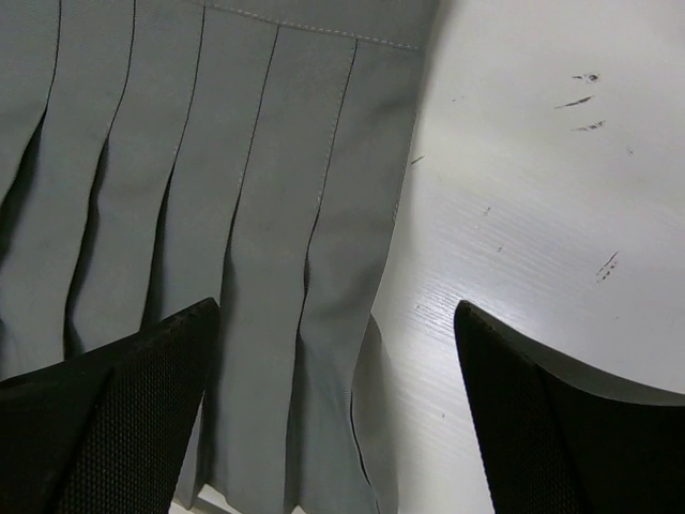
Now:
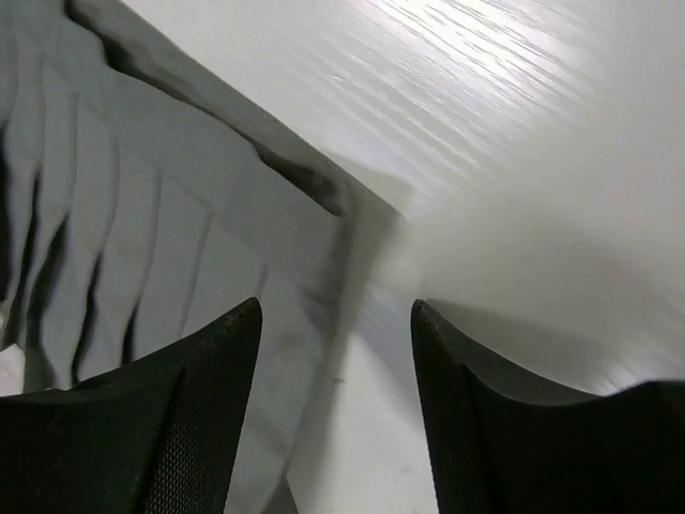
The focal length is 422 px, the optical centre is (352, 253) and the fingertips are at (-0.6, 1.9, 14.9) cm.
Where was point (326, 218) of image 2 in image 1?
out of view
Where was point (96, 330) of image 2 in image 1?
[97, 251]
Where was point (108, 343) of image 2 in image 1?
[125, 255]
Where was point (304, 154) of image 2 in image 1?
out of view
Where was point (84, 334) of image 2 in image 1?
[79, 265]
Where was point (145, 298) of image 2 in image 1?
[178, 166]
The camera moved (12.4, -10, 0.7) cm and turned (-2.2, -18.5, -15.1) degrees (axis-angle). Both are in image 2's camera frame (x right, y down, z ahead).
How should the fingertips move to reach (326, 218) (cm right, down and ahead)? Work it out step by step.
In image 1: out of view, so can't triangulate
Depth ≈ 15.4 cm
Right of the camera = (x - centre x) · depth / focal length = (326 - 352) · 15.4 / 422 = -0.9 cm
Down from the camera = (y - centre y) · depth / focal length = (218 - 253) · 15.4 / 422 = -1.3 cm
Offset = (right, down, depth) - fingertips = (-0.9, -1.3, 15.4) - (-0.6, 1.9, 14.9) = (-0.3, -3.2, 0.5) cm
Between the fingers? no
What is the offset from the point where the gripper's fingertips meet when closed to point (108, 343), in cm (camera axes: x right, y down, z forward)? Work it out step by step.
In image 1: (125, 255)
Lens distortion: small
Without the rotation = (125, 255) rotated by (2.2, 18.5, 15.1) degrees = (286, 203)
Disparity in x = 286 - 108 = 178 px
Pixels from centre = 286 - 352 = -66 px
Depth = (focal length · move right - pixels from centre · move ahead) / disparity = (422 · 12.4 - (-66) · 0.7) / 178 = (5232.8 - (-46.2)) / 178 = 5279 / 178 = 29.7 cm
Right of the camera ≈ -17.4 cm
Down from the camera ≈ 6.4 cm
Offset = (right, down, depth) - fingertips = (-17.4, 6.4, 29.7) - (-0.6, 1.9, 14.9) = (-16.8, 4.5, 14.8) cm
Between the fingers? no
